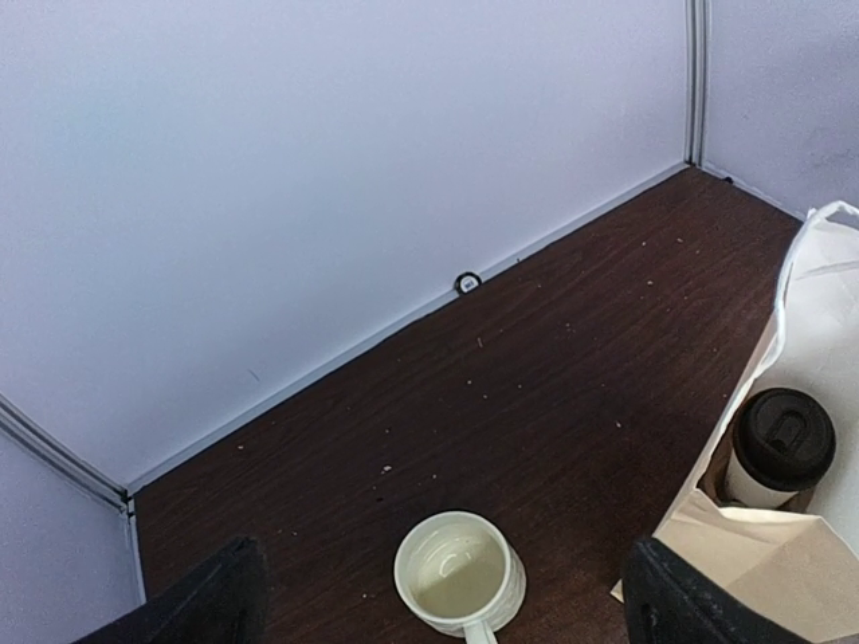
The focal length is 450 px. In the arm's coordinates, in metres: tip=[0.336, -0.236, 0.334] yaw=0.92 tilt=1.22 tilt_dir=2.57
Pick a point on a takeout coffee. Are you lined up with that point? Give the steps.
Takeout coffee: at (781, 444)
Spot straight below the gripper: below the picture
Offset right in the picture ≈ 0.207 m
Offset up in the picture ≈ 0.099 m
Picture right, in the arm's axes = (cos(yaw), sin(yaw)) = (cos(0.92), sin(0.92)) = (0.606, 0.796)
Picture up, in the arm's axes = (-sin(yaw), cos(yaw)) = (-0.796, 0.606)
Move = offset right * picture right + offset up * picture up = 0.207 * (0.606, 0.796) + 0.099 * (-0.796, 0.606) = (0.047, 0.225) m
Goal = tip + move = (0.336, -0.236) + (0.047, 0.225) = (0.383, -0.011) m
Distance to move = sqrt(0.047^2 + 0.225^2) = 0.230 m
Lined up (within 0.02 m)? 0.230 >= 0.02, so no
